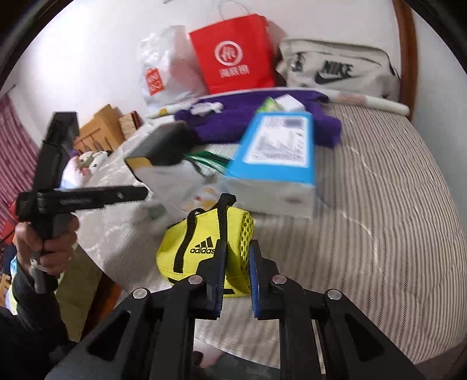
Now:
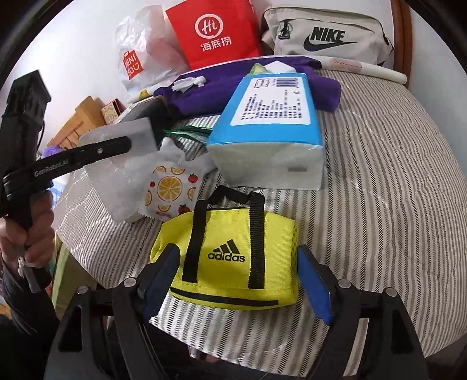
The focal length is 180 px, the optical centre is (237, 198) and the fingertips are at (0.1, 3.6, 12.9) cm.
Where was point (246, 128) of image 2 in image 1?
[256, 167]
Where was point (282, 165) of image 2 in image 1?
[283, 198]
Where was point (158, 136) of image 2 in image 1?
[177, 158]
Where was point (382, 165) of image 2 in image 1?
[370, 198]
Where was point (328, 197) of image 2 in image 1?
[318, 224]
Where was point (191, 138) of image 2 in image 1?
[209, 165]
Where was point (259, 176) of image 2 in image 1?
[264, 204]
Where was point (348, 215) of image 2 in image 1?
[333, 240]
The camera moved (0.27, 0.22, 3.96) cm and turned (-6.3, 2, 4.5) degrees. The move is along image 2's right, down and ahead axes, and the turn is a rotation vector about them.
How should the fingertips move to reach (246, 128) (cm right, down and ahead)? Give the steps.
In image 1: (256, 167)
Lens distortion: too large to triangulate
Depth by eye ≈ 13.0 cm
Right of the camera ≈ 0.7 cm
Down from the camera ≈ -5.3 cm
From the fingertips = (right, down, depth) - fingertips = (0.7, -5.3, 13.0) - (0.1, 3.6, 12.9) = (0.6, -8.9, 0.1) cm
Between the fingers? no
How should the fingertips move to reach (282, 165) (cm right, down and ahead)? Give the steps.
In image 1: (283, 198)
Lens distortion: small
Corrected for the turn = (283, 198) rotated by (6.3, -2, -4.5) degrees = (276, 175)
Shift in y = 175 - 165 = 10 px
Pixels from centre = 175 - 198 = -23 px
Depth = (focal length × move down - pixels from centre × move ahead) / shift = (180 × 0.22 - (-23) × 3.96) / 10 = (39.6 - (-91.08)) / 10 = 130.68 / 10 = 13.1 cm
Right of the camera = (x - centre x) × depth / focal length = (282 - 237) × 13.1 / 180 = 3.3 cm
Down from the camera = (y - centre y) × depth / focal length = (165 - 198) × 13.1 / 180 = -2.4 cm
From the fingertips = (right, down, depth) - fingertips = (3.3, -2.4, 13.1) - (0.1, 3.6, 12.9) = (3.2, -6.0, 0.2) cm
Between the fingers? no
